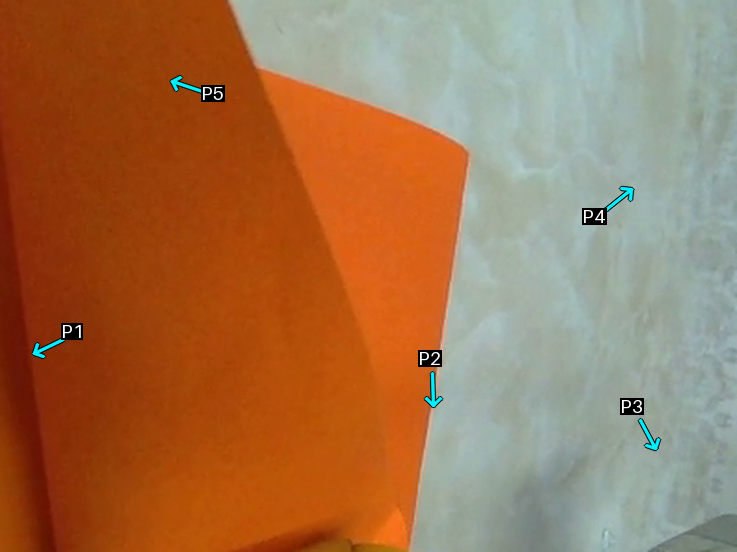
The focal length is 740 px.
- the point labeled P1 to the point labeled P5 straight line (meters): 0.026
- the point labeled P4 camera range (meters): 0.210
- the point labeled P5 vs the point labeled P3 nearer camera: point labeled P5
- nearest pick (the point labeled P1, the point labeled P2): point labeled P1
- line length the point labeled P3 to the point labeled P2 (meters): 0.174
